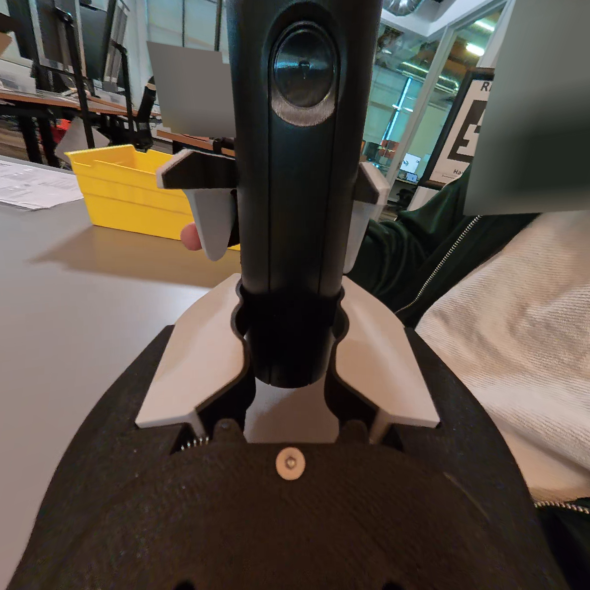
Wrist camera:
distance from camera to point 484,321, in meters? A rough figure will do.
That's 0.24m.
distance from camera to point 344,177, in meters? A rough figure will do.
That's 0.08m.
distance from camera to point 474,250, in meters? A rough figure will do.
That's 0.29m.
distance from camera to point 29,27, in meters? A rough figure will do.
That's 0.75m.
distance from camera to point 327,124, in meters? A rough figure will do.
That's 0.07m.
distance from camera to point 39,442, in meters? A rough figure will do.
That's 0.15m.
